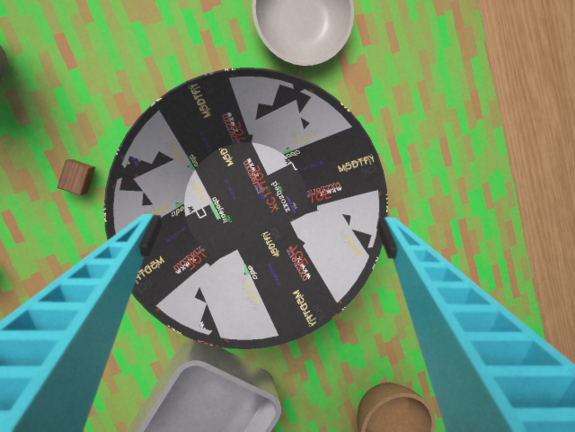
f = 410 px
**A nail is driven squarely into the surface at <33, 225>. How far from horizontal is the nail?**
Approximately 90 degrees

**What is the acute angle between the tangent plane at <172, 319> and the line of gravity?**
Approximately 36 degrees

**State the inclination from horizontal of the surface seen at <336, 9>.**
Approximately 46 degrees

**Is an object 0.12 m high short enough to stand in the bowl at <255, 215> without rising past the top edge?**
No

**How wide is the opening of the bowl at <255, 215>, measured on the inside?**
Approximately 0.22 m

